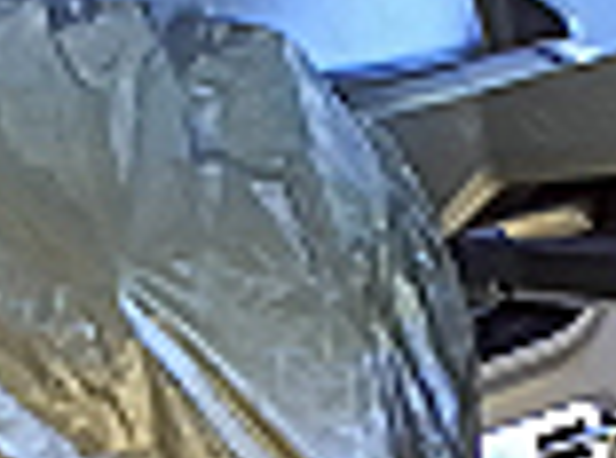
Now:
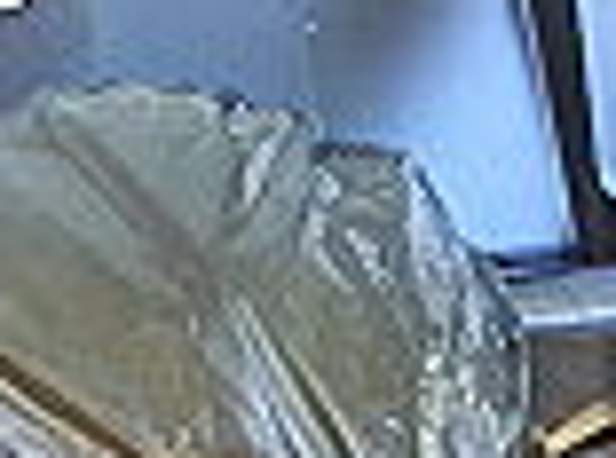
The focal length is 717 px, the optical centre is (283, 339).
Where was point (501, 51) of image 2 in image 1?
out of view
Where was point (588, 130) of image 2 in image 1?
out of view
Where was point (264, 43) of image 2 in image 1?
out of view
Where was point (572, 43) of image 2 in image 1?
out of view
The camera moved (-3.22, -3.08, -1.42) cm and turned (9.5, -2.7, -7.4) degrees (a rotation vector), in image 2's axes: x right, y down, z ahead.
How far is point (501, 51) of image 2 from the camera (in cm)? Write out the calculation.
Same point in image 1: out of view, so can't triangulate
Depth by eye ≈ 50.7 cm
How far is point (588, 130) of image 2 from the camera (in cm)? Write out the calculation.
Same point in image 1: out of view, so can't triangulate
Depth by eye ≈ 48.7 cm
